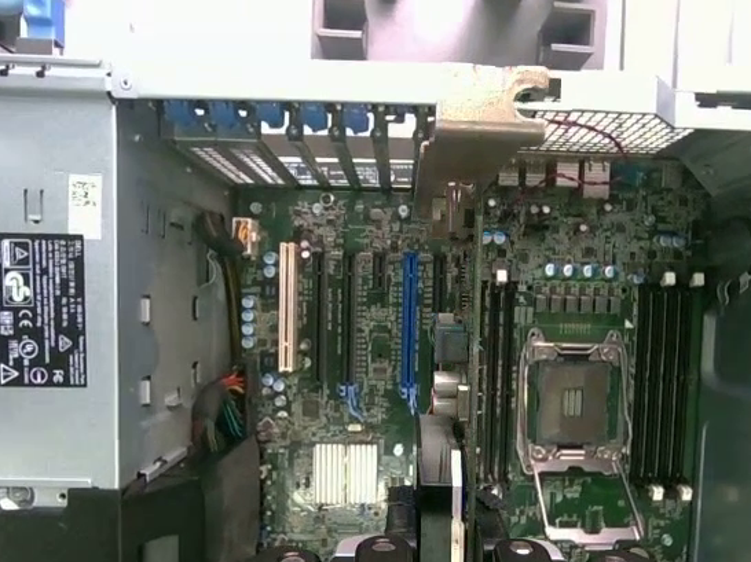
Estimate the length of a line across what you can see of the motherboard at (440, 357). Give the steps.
Real size ≈ 31.7 cm
Opposite edges: (244, 352), (697, 364)
Apparent size = √((697 - 244)² + (364 - 352)²) = 453 px
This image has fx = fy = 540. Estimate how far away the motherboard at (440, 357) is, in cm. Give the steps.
Distance from the camera = focal length · real size / apparent size = 540 · 31.7 / 453 = 37.8 cm
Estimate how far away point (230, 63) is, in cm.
21.6
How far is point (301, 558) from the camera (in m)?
0.10
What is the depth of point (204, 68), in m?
0.22
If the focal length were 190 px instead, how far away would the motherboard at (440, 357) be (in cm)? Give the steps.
Distance from the camera = focal length · real size / apparent size = 190 · 31.7 / 453 = 13.3 cm
